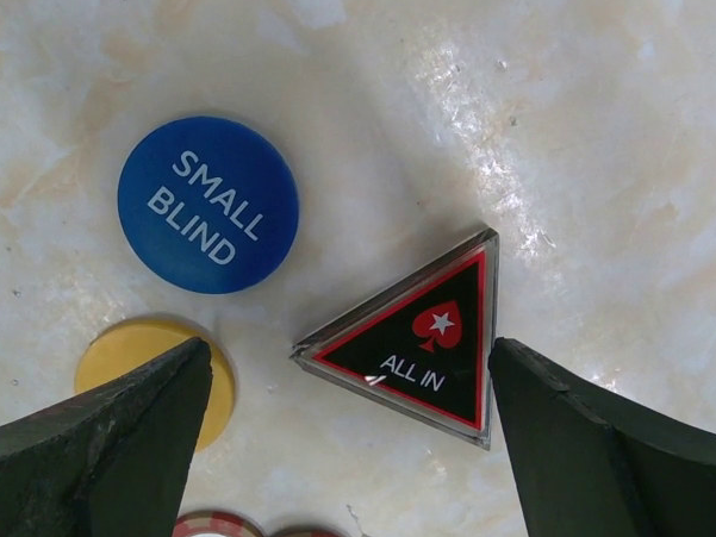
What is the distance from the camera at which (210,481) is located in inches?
6.80

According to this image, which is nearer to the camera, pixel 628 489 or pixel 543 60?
pixel 628 489

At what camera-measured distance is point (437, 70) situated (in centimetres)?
13.5

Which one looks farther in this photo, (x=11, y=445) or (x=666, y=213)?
(x=666, y=213)

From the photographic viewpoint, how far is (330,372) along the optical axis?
15.5 cm

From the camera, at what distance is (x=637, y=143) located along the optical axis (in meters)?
0.143

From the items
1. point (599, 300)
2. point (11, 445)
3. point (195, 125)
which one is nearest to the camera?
point (11, 445)

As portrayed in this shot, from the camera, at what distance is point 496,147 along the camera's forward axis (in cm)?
14.2

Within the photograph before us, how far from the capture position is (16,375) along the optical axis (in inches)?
6.25

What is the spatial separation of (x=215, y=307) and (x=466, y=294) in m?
0.074

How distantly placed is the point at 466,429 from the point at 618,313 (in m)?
0.060

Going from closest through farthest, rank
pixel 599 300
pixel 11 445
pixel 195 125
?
1. pixel 11 445
2. pixel 195 125
3. pixel 599 300

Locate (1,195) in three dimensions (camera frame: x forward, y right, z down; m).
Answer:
(0.142, -0.098, -0.020)

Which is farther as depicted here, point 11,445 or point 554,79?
point 554,79

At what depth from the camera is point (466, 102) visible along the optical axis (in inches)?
5.44

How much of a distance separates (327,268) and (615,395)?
8.3 cm

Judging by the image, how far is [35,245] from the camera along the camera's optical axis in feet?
0.481

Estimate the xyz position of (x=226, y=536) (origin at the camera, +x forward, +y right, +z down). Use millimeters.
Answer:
(177, -45, 93)

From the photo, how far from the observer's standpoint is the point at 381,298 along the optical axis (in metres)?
0.152

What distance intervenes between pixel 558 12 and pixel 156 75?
105 mm

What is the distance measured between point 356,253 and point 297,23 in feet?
0.205

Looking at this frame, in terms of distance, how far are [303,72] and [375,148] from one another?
0.027m

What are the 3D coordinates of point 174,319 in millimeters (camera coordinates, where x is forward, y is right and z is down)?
(154, -55, 15)
